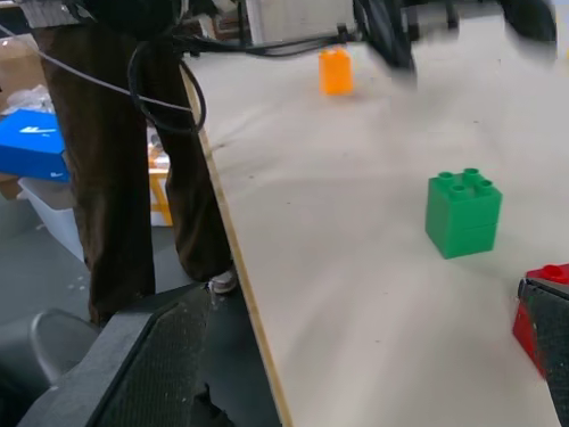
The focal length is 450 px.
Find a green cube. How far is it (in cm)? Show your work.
Pixel: (464, 202)
Endpoints: (460, 255), (467, 169)
Span in the image = sqrt((467 - 460)^2 + (255 - 169)^2) = 86 px
Actual span: about 5.0 cm
Depth = focal length * actual span / span in the image = 450 * 5.0 / 86 = 26.2 cm
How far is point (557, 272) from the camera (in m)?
0.191
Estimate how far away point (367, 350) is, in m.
0.212
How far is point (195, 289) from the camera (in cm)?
9.7
